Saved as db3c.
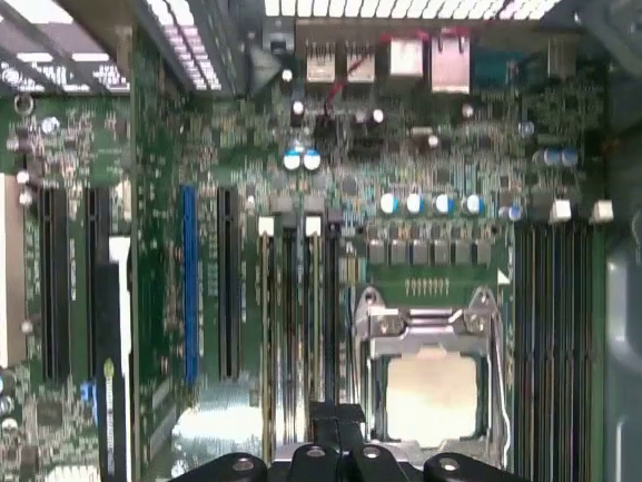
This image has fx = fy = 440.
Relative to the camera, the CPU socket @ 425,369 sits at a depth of 8 in.
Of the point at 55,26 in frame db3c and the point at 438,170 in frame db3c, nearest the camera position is the point at 55,26 in frame db3c.
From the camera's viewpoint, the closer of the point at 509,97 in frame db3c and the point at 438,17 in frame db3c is the point at 438,17 in frame db3c.
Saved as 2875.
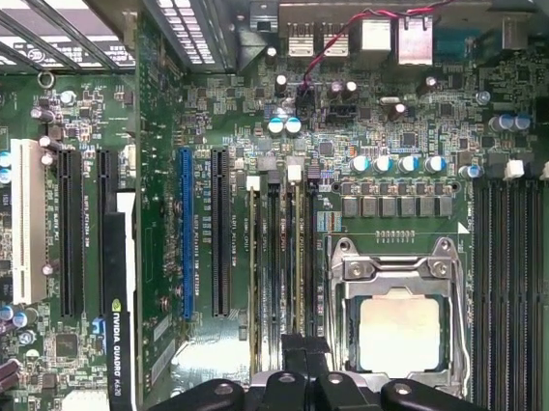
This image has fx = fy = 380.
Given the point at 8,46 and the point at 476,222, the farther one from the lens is the point at 476,222.
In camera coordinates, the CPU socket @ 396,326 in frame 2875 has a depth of 8 in.
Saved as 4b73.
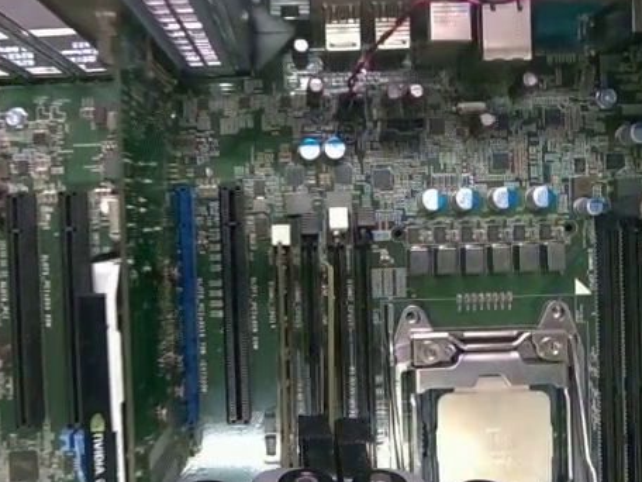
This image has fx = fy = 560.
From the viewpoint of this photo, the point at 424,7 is 8 in away.
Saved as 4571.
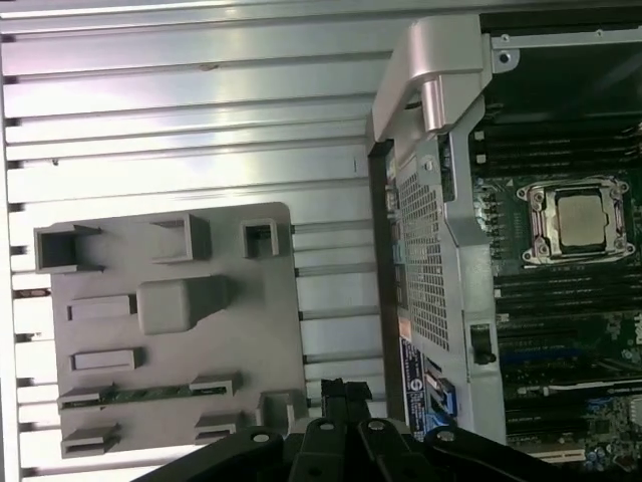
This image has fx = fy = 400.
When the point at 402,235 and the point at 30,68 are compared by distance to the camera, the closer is the point at 402,235.
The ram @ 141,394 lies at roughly 13 in from the camera.
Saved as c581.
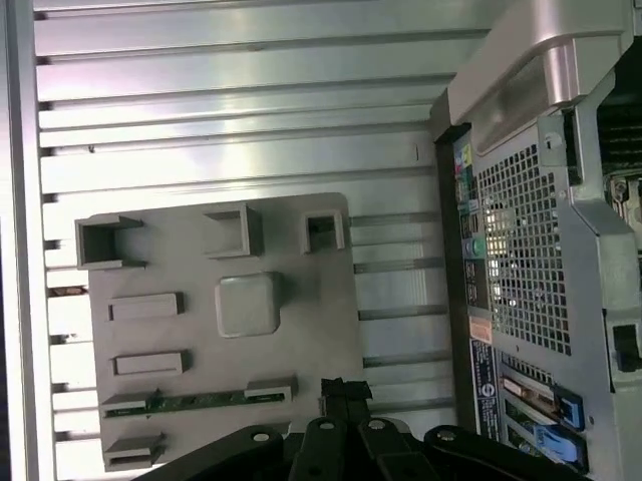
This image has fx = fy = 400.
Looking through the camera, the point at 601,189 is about 7 in away.
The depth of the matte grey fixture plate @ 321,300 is 13 in.
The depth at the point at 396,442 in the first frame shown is 8 in.
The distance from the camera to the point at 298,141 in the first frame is 8 in.
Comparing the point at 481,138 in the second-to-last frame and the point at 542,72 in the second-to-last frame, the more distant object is the point at 481,138 in the second-to-last frame.
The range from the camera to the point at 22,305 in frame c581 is 13 in.
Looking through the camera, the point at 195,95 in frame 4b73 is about 8 in away.
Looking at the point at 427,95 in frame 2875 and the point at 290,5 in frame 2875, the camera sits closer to the point at 290,5 in frame 2875.
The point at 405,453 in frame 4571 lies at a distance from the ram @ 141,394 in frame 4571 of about 12 in.
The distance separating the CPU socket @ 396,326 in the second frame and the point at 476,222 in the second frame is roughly 3 in.
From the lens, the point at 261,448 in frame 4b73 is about 9 in away.
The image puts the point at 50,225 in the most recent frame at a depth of 13 in.
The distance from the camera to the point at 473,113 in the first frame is 9 in.
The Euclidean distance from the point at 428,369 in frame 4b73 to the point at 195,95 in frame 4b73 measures 5 in.
